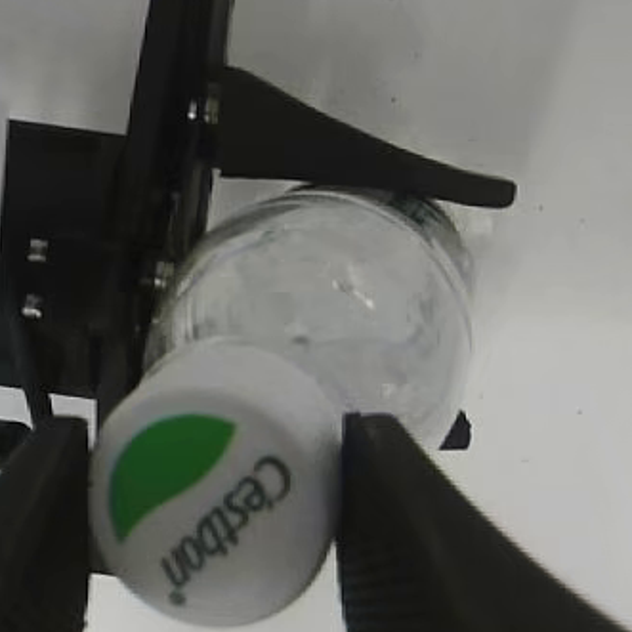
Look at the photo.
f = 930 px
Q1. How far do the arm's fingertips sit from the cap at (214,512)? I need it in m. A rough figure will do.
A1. 0.01 metres in a straight line.

